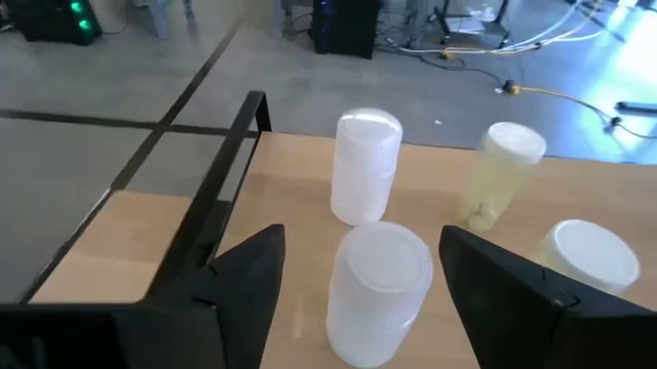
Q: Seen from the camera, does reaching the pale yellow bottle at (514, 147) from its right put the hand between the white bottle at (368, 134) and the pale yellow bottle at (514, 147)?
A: no
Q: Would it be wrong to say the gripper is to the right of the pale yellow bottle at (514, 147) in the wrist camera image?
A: yes
